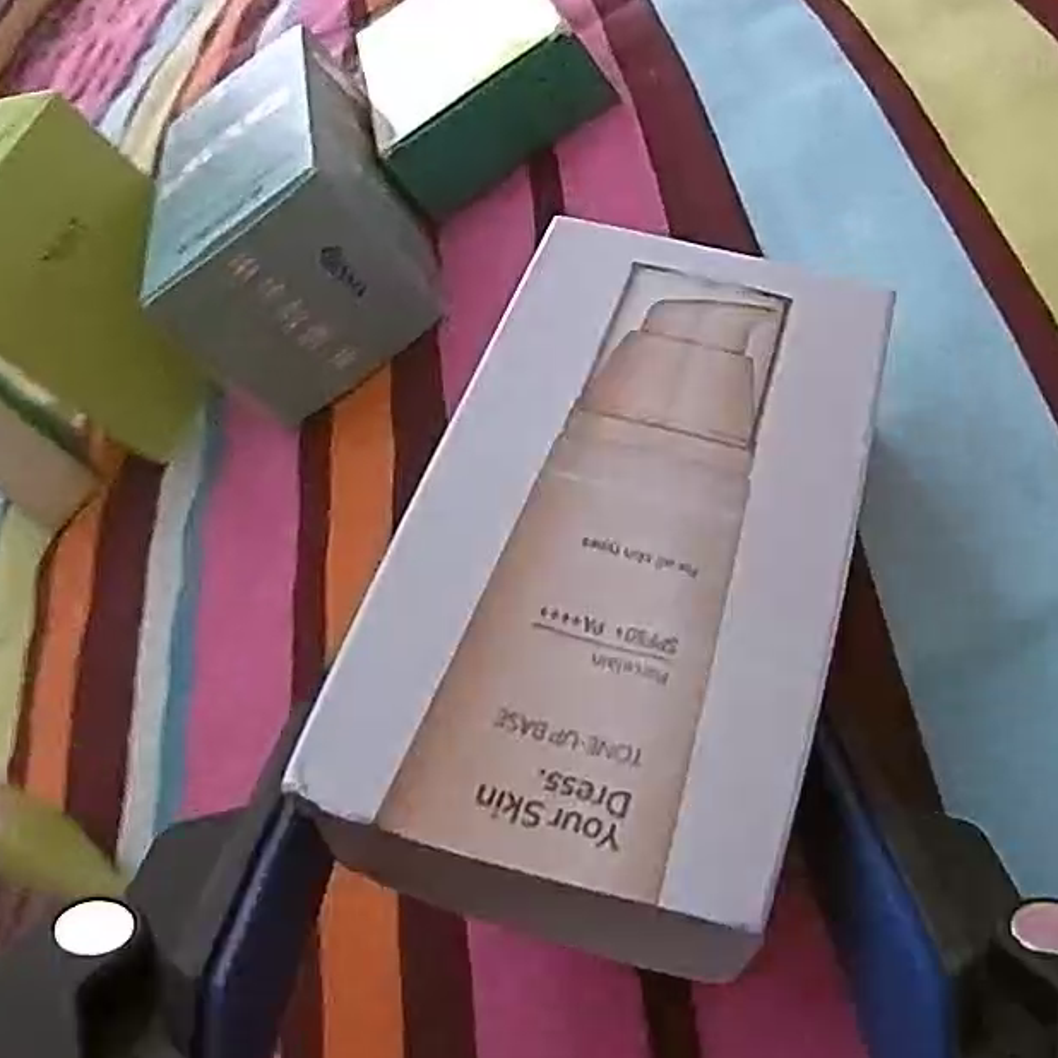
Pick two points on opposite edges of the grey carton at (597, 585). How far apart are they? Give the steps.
Actual size ≈ 4.6 cm
Edge pixels: (396, 532), (833, 647)
Size in pixels = √((833 - 396)² + (647 - 532)²) = 452 px
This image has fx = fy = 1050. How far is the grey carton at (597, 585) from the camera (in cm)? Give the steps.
Distance = focal length × actual size / size in pixels = 1050 × 4.6 / 452 = 10.7 cm
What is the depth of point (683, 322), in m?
0.125
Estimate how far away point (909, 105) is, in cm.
18.3
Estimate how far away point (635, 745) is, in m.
0.093
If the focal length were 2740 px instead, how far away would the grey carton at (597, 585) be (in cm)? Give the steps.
Distance = focal length × actual size / size in pixels = 2740 × 4.6 / 452 = 27.9 cm
